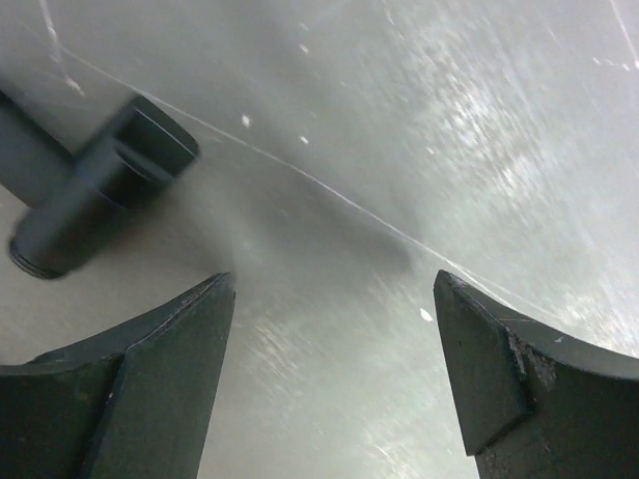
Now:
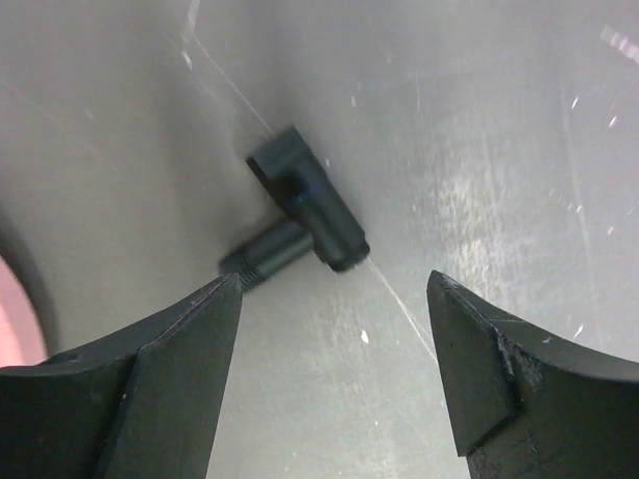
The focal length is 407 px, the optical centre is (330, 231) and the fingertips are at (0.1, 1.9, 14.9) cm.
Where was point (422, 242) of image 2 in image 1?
[455, 186]
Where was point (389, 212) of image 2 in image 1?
[402, 167]
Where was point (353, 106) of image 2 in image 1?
[306, 53]
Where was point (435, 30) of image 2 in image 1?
out of view
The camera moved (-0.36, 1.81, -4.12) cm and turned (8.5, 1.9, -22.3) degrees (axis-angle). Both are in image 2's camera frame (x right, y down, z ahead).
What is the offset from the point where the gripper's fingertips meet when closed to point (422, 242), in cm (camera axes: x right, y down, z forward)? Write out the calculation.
Match in image 1: (455, 186)
Lens distortion: small
With the camera's turn undone = (455, 186) rotated by (-8.5, -1.9, 22.3) degrees = (437, 293)
Parallax in y = 293 - 242 = 51 px
Pixels from centre = 293 - 231 = 62 px
Depth = (focal length × move down - pixels from centre × move ahead) / parallax = (407 × 1.81 - 62 × (-4.12)) / 51 = (736.67 - (-255.44)) / 51 = 992.11 / 51 = 19.5 cm
Right of the camera = (x - centre x) × depth / focal length = (422 - 330) × 19.5 / 407 = 4.4 cm
Down from the camera = (y - centre y) × depth / focal length = (242 - 231) × 19.5 / 407 = 0.5 cm
From the fingertips = (right, down, depth) - fingertips = (4.4, 0.5, 19.5) - (0.1, 1.9, 14.9) = (4.3, -1.4, 4.6) cm
Is that point where the fingertips would close? no
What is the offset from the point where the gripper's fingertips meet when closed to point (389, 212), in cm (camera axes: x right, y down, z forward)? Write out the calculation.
Match in image 1: (402, 167)
Lens distortion: small
With the camera's turn undone = (402, 167) rotated by (-8.5, -1.9, 22.3) degrees = (395, 256)
Parallax in y = 256 - 212 = 44 px
Pixels from centre = 256 - 231 = 25 px
Depth = (focal length × move down - pixels from centre × move ahead) / parallax = (407 × 1.81 - 25 × (-4.12)) / 44 = (736.67 - (-103)) / 44 = 839.67 / 44 = 19.1 cm
Right of the camera = (x - centre x) × depth / focal length = (389 - 330) × 19.1 / 407 = 2.8 cm
Down from the camera = (y - centre y) × depth / focal length = (212 - 231) × 19.1 / 407 = -0.9 cm
From the fingertips = (right, down, depth) - fingertips = (2.8, -0.9, 19.1) - (0.1, 1.9, 14.9) = (2.7, -2.8, 4.2) cm
Is that point where the fingertips would close? no
